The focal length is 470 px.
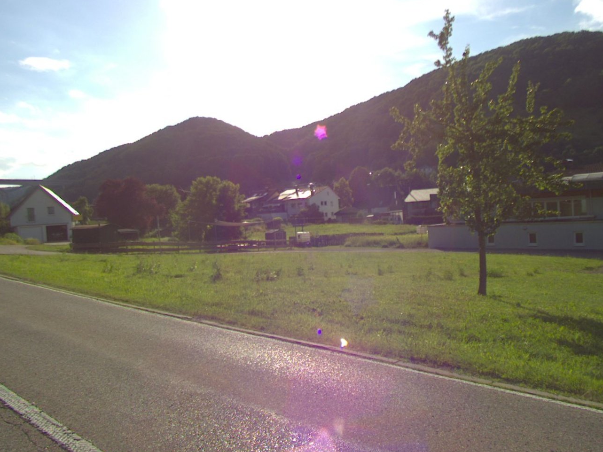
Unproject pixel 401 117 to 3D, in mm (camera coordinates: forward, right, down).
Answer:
(11377, 2429, -2578)

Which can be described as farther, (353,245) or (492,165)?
(353,245)

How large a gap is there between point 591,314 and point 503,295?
8.75 feet

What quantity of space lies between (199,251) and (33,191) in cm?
4650

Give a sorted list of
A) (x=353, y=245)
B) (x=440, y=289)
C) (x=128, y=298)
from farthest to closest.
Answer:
(x=353, y=245) > (x=440, y=289) > (x=128, y=298)

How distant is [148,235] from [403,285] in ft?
225

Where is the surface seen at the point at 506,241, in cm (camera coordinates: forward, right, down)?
(3642, 1591, 118)

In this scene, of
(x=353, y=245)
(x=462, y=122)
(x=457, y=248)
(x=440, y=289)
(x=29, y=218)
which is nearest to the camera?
(x=462, y=122)

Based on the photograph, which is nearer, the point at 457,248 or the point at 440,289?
the point at 440,289

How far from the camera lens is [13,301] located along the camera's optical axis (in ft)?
29.9

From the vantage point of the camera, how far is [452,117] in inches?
468

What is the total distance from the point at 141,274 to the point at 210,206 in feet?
148

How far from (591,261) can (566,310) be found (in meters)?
19.3

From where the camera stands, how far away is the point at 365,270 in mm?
20747

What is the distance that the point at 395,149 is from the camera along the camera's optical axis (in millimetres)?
11699

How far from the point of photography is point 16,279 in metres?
13.4

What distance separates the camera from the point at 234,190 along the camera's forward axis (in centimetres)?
6582

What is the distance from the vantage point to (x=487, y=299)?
11.1 meters

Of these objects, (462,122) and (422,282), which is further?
(422,282)

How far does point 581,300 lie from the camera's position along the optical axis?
11.2 meters

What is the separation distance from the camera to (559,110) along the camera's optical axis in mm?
11059

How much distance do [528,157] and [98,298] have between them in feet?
35.1

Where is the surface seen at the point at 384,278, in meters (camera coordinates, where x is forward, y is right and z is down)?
(17.30, 3.07, 1.87)
